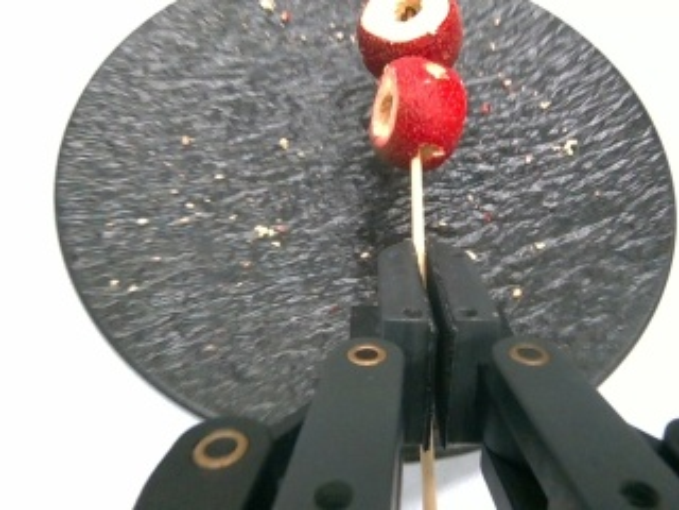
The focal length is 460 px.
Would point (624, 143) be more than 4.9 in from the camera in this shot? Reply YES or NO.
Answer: YES.
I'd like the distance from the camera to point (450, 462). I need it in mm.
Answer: 122 mm.
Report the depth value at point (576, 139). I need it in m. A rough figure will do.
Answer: 0.17 m.
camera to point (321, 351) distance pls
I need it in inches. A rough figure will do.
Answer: 5 in.
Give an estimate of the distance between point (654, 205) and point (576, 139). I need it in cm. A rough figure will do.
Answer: 4 cm.
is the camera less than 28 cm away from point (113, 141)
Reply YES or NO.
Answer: YES.
